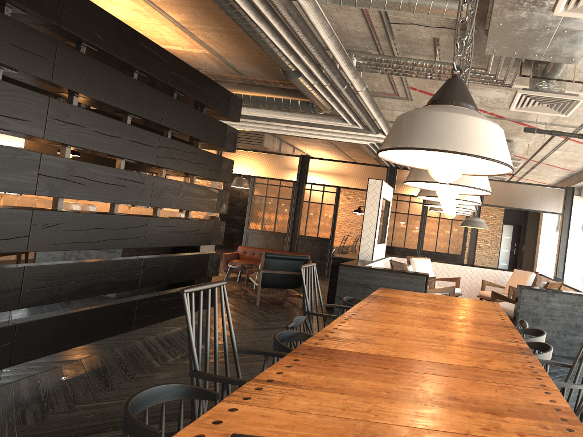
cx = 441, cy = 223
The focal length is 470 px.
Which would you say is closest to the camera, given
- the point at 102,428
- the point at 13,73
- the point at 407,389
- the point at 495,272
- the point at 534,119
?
the point at 407,389

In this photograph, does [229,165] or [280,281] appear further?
[280,281]

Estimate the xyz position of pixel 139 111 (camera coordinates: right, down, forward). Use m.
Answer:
(-2.62, -0.97, 4.10)

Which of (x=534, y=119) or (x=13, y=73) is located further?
(x=534, y=119)

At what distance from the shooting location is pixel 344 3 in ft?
10.5

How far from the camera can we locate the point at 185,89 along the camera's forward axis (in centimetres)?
472

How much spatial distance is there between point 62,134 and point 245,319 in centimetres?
323

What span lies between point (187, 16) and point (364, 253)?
4004 mm

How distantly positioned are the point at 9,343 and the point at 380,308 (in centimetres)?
244

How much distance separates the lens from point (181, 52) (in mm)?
5511

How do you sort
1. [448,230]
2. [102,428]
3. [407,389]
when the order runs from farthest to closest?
[448,230] → [102,428] → [407,389]

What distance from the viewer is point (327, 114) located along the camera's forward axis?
7722mm

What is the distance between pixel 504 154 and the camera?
3.78 feet

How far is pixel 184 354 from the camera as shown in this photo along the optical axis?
4299 millimetres

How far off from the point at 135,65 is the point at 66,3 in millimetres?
753

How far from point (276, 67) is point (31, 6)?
2763 mm

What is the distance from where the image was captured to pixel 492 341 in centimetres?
275

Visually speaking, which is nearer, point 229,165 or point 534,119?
point 229,165

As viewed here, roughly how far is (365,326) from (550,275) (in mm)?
7202

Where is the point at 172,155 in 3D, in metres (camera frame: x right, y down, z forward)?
(-2.64, -0.67, 4.64)

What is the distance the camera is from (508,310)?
6.86 m

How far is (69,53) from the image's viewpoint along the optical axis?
3.32 m

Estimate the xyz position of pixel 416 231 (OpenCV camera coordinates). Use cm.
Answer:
(-61, 19, 1148)
